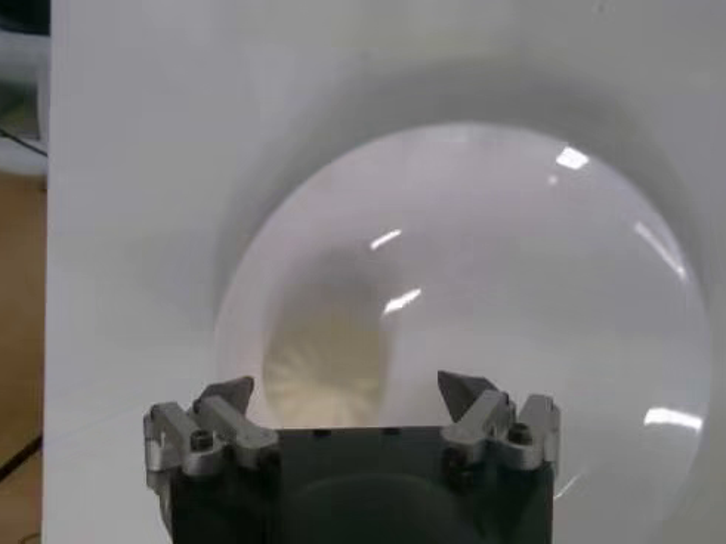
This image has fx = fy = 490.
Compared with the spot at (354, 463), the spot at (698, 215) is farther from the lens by 188mm.
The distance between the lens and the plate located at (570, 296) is 331mm.
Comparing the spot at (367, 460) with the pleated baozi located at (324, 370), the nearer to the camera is the spot at (367, 460).
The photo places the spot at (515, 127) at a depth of 327mm.
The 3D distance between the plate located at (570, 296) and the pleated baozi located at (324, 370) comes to 170mm.
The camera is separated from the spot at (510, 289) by 330mm.
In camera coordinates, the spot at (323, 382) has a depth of 318mm.
